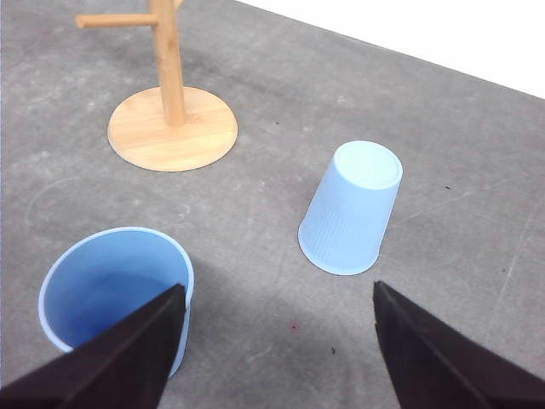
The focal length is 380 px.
How far off is the spot at pixel (54,340) from whoever took this picture? Answer in cm. No need to be exact. Write numbers in words.
Answer: Twenty centimetres
What's the camera's distance to the spot at pixel (524,390)? Answer in cm. No need to be exact. Write numbers in words.
Answer: Seven centimetres
I'd like to know how much farther the spot at pixel (479,123) is than the spot at pixel (35,164) from where the camera is. Answer in cm. No need to be exact. Write numbers in words.
Answer: Fourteen centimetres
How far into the scene is the spot at pixel (527,207), counting from the camera? Answer in cm. No need to be exact. Write numbers in words.
Answer: Forty-five centimetres
I need the actual distance from the spot at pixel (479,123) to the spot at pixel (258,256), not the on-screen one. Answer in cm. No need to be exact. Write numbers in words.
Answer: Thirty-nine centimetres
Could you estimate how far the spot at pixel (258,256) is from the camera? Answer in cm. No need to be exact. Write numbers in words.
Answer: Thirty-seven centimetres
